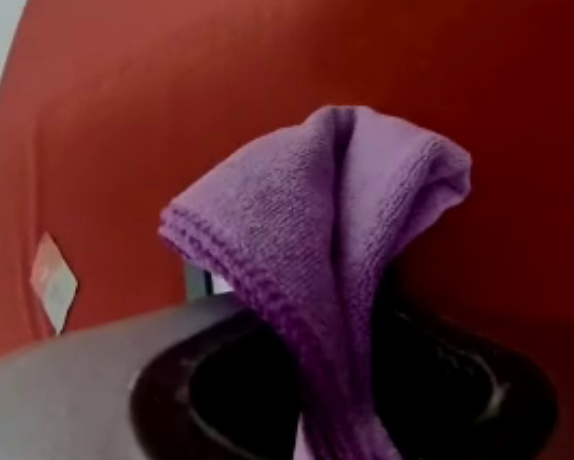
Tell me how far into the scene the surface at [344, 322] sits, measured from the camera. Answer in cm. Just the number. 9.3
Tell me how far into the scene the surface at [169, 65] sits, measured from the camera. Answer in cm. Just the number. 22.7
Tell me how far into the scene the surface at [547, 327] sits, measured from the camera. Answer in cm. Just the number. 12.0
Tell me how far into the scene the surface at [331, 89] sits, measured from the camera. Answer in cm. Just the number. 16.3
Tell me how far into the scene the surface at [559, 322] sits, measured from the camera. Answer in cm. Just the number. 11.6
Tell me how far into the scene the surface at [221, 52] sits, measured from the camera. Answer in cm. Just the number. 20.3
